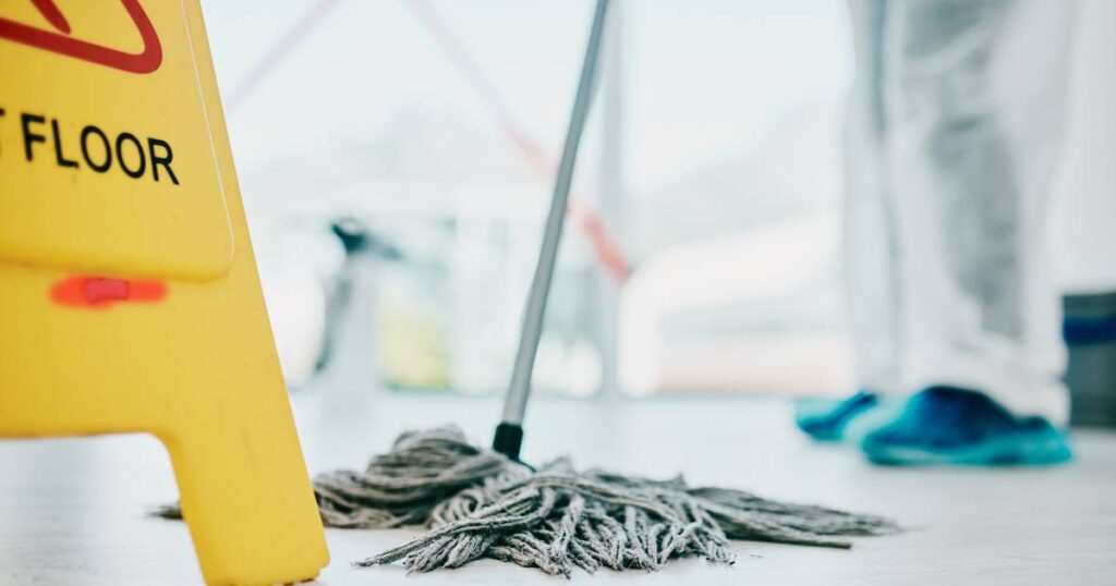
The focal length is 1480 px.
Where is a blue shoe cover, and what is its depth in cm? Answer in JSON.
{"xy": [963, 434], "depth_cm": 195.5}
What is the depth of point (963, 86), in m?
2.01
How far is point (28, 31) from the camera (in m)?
1.07
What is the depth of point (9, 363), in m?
1.04
